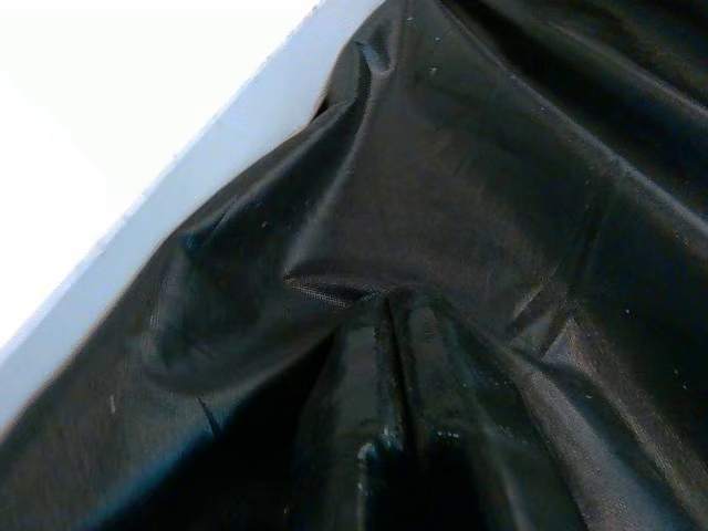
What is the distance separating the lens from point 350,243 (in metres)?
0.12

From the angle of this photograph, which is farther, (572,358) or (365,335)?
(572,358)

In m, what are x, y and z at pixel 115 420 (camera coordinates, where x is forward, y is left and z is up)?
(0.085, 0.045, -0.030)

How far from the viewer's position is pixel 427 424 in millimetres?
63

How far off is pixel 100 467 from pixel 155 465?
1.3 centimetres

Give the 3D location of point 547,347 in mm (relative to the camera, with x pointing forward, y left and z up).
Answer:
(105, -45, -20)

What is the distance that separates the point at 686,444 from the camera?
3.33 inches

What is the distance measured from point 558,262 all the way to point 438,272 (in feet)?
0.09

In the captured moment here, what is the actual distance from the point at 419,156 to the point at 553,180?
0.114ft

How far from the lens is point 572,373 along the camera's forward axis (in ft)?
0.35

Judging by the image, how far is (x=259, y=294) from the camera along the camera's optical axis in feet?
0.35

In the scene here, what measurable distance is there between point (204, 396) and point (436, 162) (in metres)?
0.08

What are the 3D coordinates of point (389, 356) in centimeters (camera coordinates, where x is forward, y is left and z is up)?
(6.5, -0.5, -1.4)

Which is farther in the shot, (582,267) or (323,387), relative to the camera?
(582,267)

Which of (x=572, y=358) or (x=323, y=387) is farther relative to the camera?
(x=572, y=358)

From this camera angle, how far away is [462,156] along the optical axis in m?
0.12

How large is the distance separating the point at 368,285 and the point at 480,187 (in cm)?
4.4

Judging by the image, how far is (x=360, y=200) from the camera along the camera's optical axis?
0.13m

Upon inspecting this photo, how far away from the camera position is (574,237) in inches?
4.03

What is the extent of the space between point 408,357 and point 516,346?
0.04m

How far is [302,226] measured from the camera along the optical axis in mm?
108
